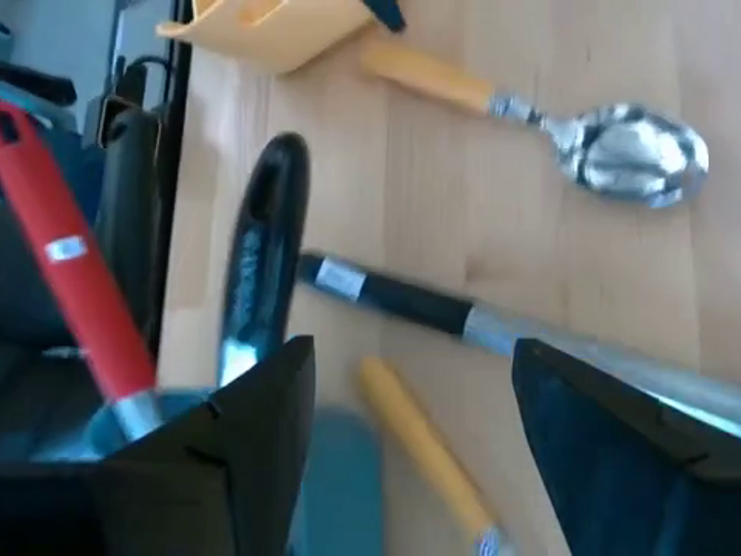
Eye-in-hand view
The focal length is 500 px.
The side-to-side move that centers the gripper on the red spoon at (68, 278) is 0.138 m left.
The approach-axis offset between the TCP and the red spoon at (68, 278) is 0.098 m.
